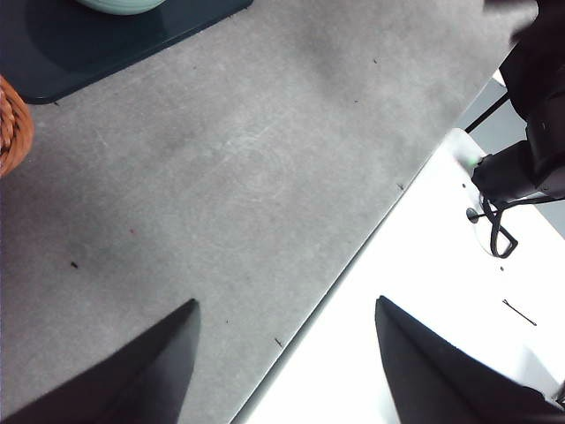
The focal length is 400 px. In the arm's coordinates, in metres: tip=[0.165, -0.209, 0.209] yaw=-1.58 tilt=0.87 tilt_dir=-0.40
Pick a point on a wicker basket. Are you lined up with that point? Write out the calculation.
Wicker basket: at (16, 124)
Going straight down, the gripper lands at: (179, 358)
Offset right in the image ~ -0.114 m
Offset up in the image ~ 0.114 m
Image right, in the arm's axes = (cos(yaw), sin(yaw)) = (cos(-1.58), sin(-1.58)) = (-0.009, -1.000)
Image up, in the arm's axes = (-sin(yaw), cos(yaw)) = (1.000, -0.009)
Move = offset right * image right + offset up * image up = -0.114 * (-0.009, -1.000) + 0.114 * (1.000, -0.009) = (0.115, 0.113) m
Target = tip + move = (0.165, -0.209) + (0.115, 0.113) = (0.280, -0.096) m
Length of the move = sqrt(0.115**2 + 0.113**2) = 0.161 m
Lined up (within 0.02 m)? 0.161 >= 0.02, so no
